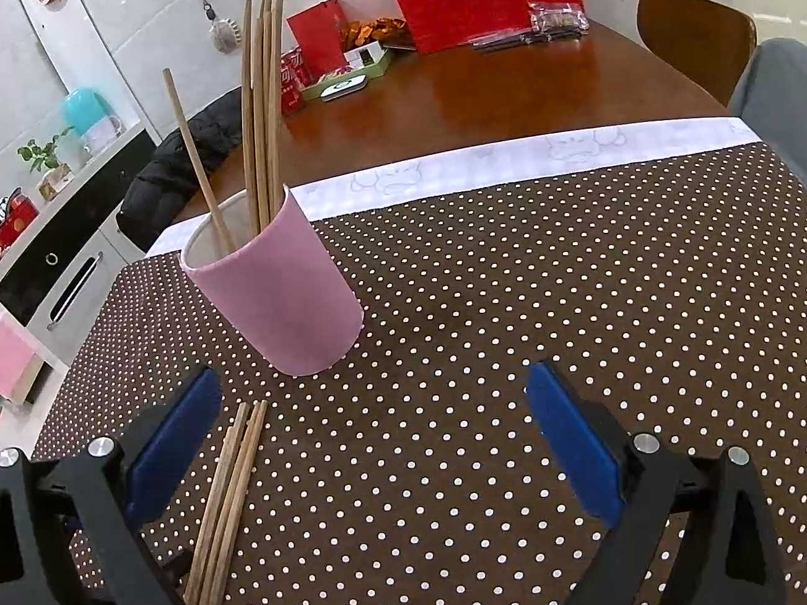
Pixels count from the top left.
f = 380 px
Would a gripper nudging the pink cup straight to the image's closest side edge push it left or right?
left
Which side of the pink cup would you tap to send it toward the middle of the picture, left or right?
left
